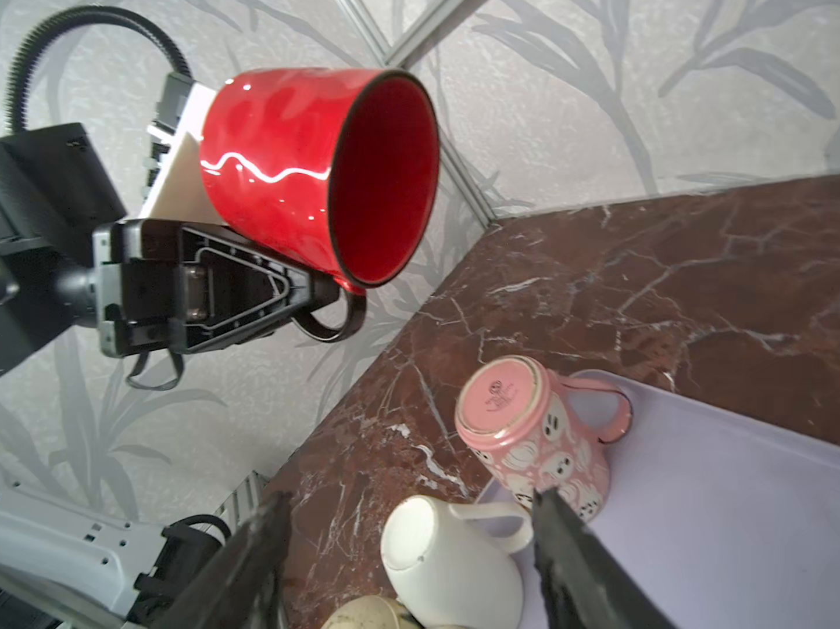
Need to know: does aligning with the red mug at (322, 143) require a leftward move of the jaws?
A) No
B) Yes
B)
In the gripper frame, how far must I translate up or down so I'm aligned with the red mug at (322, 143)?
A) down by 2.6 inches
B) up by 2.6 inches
B)
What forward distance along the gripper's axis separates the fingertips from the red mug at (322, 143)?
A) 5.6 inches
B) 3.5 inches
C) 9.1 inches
B)
